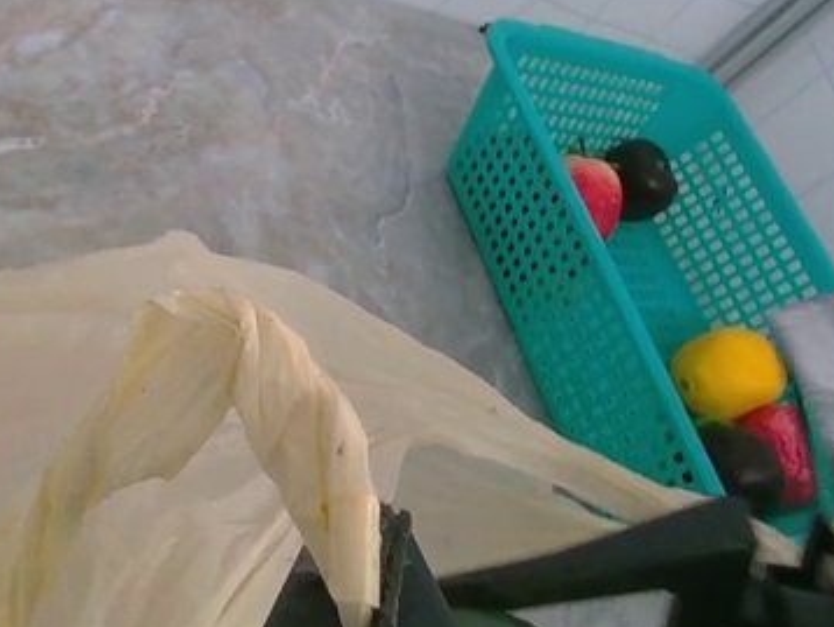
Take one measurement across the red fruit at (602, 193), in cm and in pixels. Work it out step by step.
Real size: about 5.1 cm
Edges: (584, 156), (616, 221)
Size in pixels = sqrt((616 - 584)^2 + (221 - 156)^2) = 72 px
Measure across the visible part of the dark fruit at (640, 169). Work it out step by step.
Real size: about 5.8 cm
Edges: (631, 141), (654, 214)
Size in pixels = sqrt((654 - 631)^2 + (214 - 141)^2) = 77 px
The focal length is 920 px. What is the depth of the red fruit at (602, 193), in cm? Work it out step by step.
Depth = focal length * real size / size in pixels = 920 * 5.1 / 72 = 65.2 cm
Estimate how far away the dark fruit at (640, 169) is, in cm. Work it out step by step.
Depth = focal length * real size / size in pixels = 920 * 5.8 / 77 = 69.3 cm
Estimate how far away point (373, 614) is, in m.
0.07
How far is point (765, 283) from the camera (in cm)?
66.5
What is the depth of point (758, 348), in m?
0.60
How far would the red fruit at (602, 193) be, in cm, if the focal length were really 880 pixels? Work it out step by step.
Depth = focal length * real size / size in pixels = 880 * 5.1 / 72 = 62.3 cm
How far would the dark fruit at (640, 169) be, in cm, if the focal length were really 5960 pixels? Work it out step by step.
Depth = focal length * real size / size in pixels = 5960 * 5.8 / 77 = 448.9 cm
